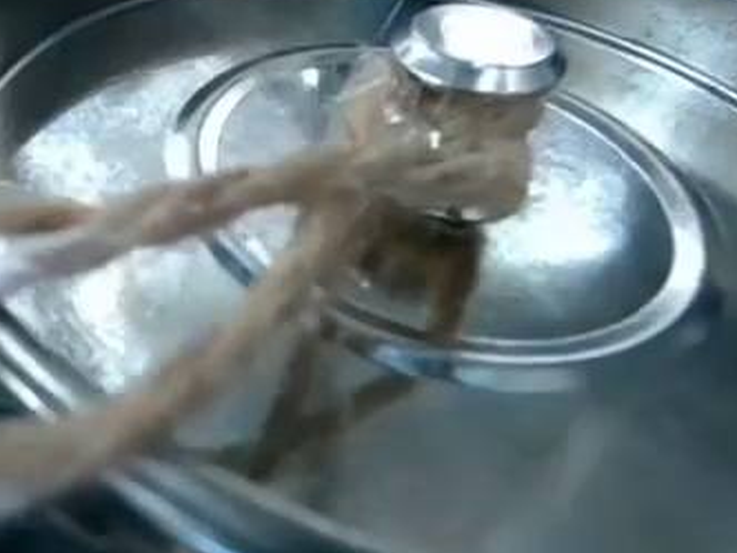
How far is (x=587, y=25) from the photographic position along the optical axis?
0.209 meters

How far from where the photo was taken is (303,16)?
196 mm

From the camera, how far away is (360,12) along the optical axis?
0.664 ft

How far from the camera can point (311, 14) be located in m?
0.197
